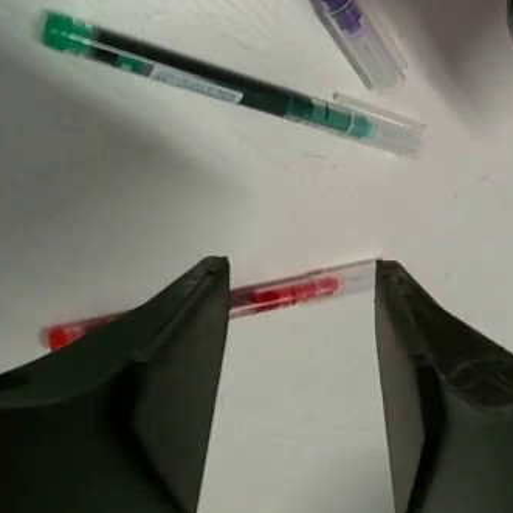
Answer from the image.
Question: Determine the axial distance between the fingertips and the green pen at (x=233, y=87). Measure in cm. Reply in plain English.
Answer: The axial distance from the jaws to the green pen at (x=233, y=87) is 6.6 cm.

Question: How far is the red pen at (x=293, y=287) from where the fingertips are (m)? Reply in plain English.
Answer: The Euclidean distance from the gripper fingertips to the red pen at (x=293, y=287) is 0.103 m.

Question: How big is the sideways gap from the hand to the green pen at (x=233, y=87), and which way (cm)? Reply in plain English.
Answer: Taken left-right from the claw, the green pen at (x=233, y=87) is located 2.3 cm to the left.

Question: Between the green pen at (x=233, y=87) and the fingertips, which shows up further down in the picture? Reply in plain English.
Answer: The fingertips are further down in the picture.

